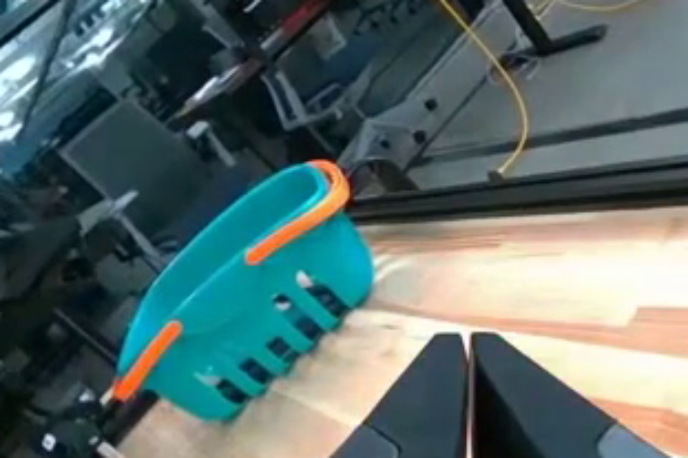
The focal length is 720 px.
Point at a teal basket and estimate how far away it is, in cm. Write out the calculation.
Location: (268, 279)
Endpoints: (150, 388), (342, 212)
Apparent size = sqrt((342 - 150)^2 + (388 - 212)^2) = 260 px
Real size ≈ 19.3 cm
Depth = focal length * real size / apparent size = 720 * 19.3 / 260 = 53.4 cm
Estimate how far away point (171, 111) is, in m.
3.496
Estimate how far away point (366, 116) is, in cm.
383.9
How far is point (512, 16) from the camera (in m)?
3.443
